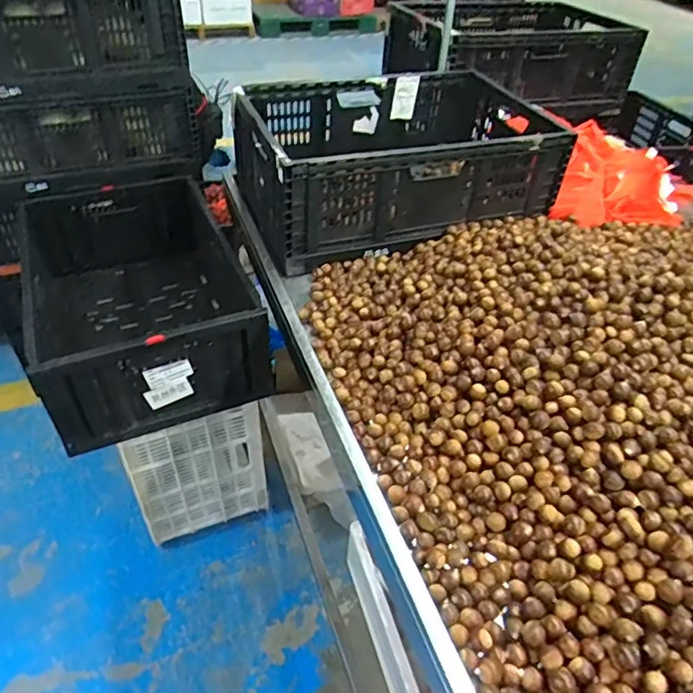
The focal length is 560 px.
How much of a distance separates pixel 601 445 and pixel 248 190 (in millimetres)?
844

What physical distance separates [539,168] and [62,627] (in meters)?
1.499

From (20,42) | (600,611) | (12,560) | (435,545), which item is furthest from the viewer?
(12,560)

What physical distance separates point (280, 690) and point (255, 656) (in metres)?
0.097

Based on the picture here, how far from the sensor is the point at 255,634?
1.378 meters

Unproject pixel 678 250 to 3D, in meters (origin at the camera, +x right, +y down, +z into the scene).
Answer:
(0.655, -0.189, 1.106)

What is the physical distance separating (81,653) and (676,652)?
1.288m

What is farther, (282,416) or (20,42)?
(282,416)

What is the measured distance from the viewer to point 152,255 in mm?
1382

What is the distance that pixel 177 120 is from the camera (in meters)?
1.298

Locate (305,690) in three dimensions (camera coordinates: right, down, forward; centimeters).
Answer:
(-9.4, 79.2, 129.1)

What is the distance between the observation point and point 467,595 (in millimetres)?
613

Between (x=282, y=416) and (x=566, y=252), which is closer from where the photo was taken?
(x=566, y=252)

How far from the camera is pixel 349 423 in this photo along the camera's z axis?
780 mm

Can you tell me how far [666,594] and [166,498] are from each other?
45.39 inches

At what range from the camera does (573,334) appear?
0.800m

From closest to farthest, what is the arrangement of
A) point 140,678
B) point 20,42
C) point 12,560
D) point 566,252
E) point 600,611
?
point 600,611 < point 566,252 < point 20,42 < point 140,678 < point 12,560

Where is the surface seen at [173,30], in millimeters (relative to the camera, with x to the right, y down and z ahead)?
(-371, -676, 1201)

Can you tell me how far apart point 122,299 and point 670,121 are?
1763mm

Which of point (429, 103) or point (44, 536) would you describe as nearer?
point (429, 103)

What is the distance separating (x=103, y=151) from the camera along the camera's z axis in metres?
1.327

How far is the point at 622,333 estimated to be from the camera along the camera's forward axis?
78.2 centimetres

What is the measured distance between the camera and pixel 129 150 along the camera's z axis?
1338 millimetres
